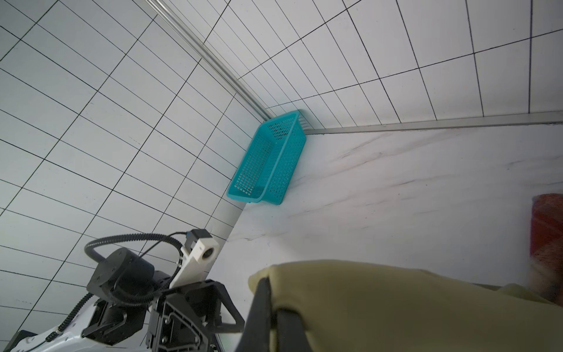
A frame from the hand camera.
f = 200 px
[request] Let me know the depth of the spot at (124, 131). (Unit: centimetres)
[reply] 62.8 centimetres.
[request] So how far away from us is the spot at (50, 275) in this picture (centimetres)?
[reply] 57.0 centimetres.
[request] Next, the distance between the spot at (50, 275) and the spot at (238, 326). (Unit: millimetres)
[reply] 670 millimetres.
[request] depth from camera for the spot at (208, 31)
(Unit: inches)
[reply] 25.0 inches.
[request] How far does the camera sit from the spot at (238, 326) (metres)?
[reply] 0.281 metres.
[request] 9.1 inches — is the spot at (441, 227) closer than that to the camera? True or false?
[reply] False.
